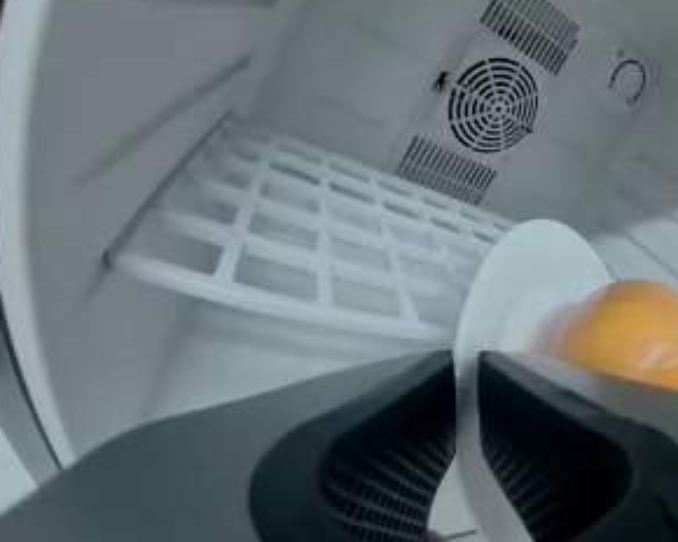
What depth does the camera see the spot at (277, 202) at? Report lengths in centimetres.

Roughly 17.5 centimetres from the viewpoint.

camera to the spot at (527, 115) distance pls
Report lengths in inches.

Roughly 9.2 inches.

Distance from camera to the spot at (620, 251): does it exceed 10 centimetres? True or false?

True.

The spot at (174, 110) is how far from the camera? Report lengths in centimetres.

It's 11.9 centimetres away.

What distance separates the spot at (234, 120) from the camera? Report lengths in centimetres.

Roughly 22.3 centimetres from the viewpoint.

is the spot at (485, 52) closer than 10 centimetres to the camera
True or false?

False.

